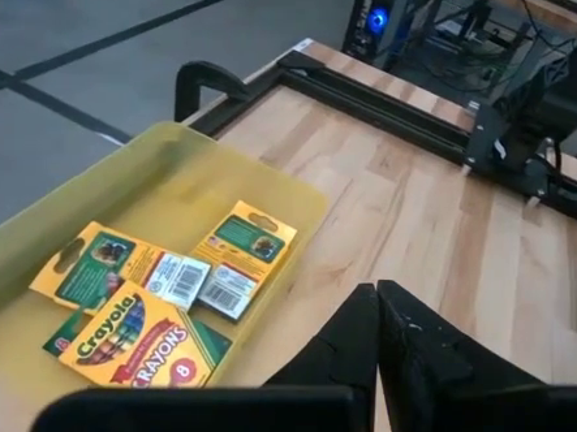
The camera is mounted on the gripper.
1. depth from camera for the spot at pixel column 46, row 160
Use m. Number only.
1.631
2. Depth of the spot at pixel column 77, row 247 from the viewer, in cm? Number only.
36.3
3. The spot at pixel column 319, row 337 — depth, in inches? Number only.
2.9
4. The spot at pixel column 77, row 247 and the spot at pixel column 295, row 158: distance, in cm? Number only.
27.3
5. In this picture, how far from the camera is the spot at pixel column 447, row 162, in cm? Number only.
60.2
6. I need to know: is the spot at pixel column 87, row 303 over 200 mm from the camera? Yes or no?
yes
